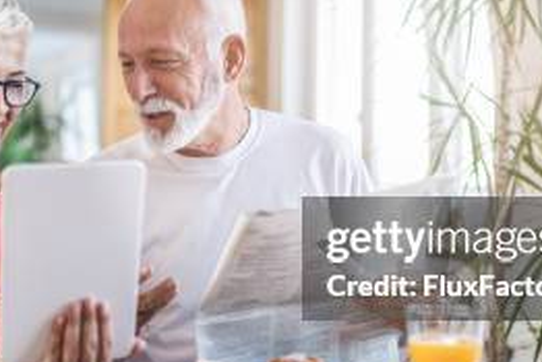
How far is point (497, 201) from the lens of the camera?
116 inches

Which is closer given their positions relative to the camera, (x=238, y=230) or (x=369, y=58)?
(x=238, y=230)

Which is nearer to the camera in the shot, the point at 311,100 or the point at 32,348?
the point at 32,348

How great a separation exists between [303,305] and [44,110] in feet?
17.2

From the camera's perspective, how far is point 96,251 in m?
1.26

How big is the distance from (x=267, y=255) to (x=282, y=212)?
58mm

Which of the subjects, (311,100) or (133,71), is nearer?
(133,71)

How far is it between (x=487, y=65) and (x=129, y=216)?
3.52 metres

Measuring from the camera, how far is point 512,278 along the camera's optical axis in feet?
10.1

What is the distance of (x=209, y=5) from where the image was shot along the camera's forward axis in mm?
2163

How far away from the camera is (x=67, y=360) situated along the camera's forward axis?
128 centimetres

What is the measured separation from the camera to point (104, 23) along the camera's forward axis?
6.47 meters

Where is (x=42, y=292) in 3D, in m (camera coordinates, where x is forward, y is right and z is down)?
(1.27, -0.27, 0.13)

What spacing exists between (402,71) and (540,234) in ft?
8.65

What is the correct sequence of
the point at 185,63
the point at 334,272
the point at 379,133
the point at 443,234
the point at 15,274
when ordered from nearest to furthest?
the point at 15,274 < the point at 334,272 < the point at 185,63 < the point at 443,234 < the point at 379,133

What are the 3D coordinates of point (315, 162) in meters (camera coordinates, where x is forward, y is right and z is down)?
(2.27, 0.09, -0.04)

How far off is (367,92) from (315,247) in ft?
14.5

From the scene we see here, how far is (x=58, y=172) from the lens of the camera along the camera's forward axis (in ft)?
3.99

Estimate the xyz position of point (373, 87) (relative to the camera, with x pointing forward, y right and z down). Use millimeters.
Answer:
(5767, 546, -500)

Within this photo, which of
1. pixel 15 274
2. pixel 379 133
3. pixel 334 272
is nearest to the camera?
pixel 15 274

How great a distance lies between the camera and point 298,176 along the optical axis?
2247mm

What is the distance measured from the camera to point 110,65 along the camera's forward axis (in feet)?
21.0

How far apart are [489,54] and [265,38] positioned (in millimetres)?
2421
